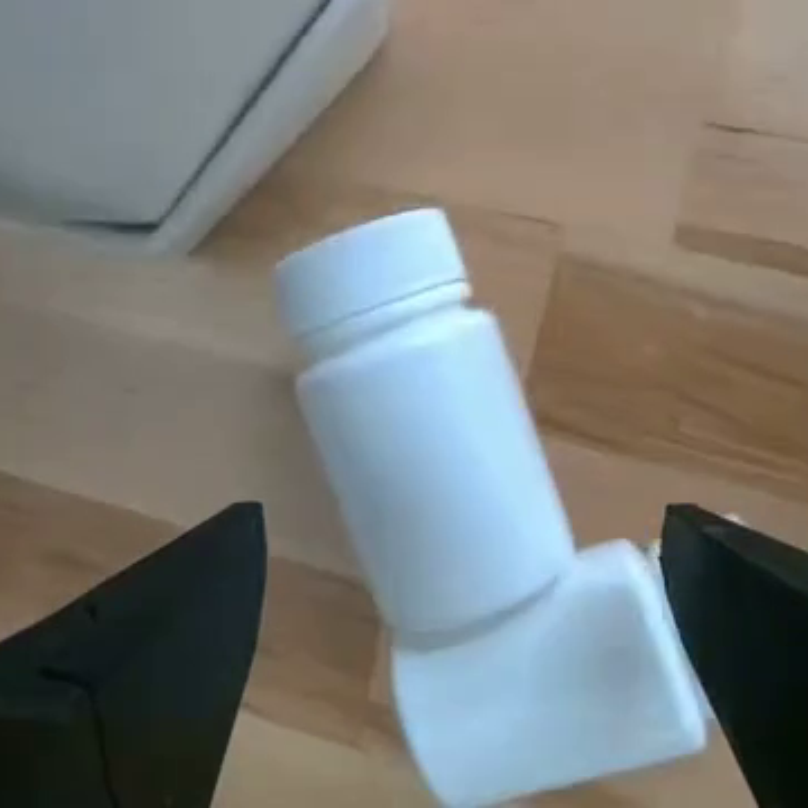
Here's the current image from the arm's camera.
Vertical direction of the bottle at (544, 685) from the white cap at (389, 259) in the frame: down
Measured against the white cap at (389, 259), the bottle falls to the right in the image.
